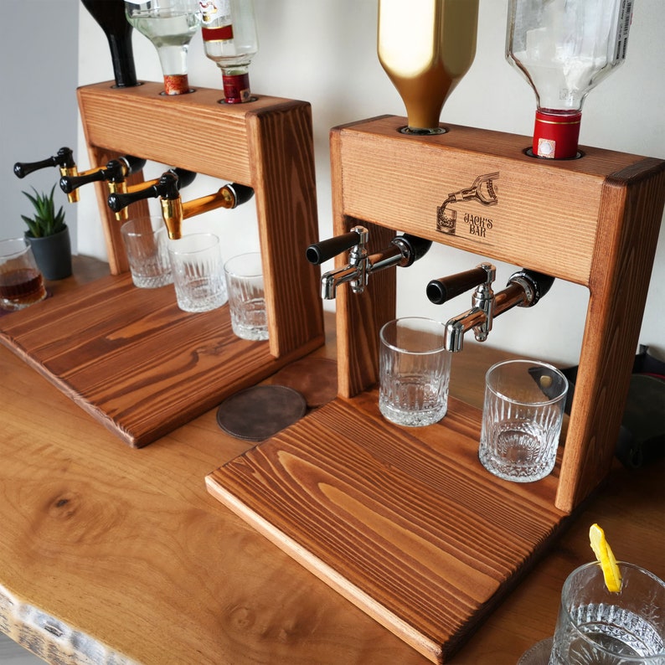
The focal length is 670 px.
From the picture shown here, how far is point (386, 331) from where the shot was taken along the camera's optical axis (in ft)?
2.62

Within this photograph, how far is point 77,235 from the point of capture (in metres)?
1.46

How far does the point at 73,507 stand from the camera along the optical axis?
2.31 ft

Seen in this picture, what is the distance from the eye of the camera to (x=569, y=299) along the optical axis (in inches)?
33.7

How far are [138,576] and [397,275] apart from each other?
573 millimetres

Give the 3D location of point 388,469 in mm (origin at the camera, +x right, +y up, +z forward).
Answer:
(59, -146, 716)

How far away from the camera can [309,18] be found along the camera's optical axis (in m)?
0.92

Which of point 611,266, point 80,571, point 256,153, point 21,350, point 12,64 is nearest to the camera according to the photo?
point 611,266

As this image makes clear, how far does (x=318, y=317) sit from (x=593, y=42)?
0.55 meters

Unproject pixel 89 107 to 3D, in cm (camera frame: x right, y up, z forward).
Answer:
(-38, 35, 104)

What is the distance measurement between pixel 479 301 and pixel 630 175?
15cm

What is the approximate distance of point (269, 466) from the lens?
2.39 ft

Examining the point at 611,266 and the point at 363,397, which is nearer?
the point at 611,266

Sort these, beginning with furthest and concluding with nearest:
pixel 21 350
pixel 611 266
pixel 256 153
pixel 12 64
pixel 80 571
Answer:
pixel 12 64 > pixel 21 350 > pixel 256 153 > pixel 80 571 > pixel 611 266

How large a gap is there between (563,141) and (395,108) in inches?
15.2

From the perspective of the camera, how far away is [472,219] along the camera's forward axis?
0.60 metres

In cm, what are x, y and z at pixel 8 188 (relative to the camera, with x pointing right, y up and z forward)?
(-80, 36, 167)

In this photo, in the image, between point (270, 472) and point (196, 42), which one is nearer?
point (270, 472)

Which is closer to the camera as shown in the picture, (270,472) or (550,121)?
(550,121)

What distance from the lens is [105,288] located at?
1.16 meters

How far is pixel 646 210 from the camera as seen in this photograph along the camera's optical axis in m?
0.53

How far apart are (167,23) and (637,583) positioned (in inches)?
33.8

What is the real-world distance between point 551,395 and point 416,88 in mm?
342
